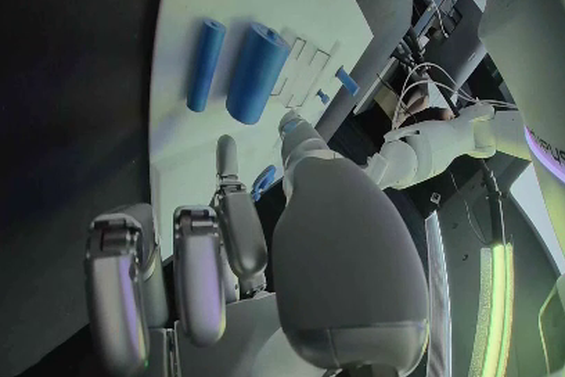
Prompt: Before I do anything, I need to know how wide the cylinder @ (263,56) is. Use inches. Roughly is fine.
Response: 1

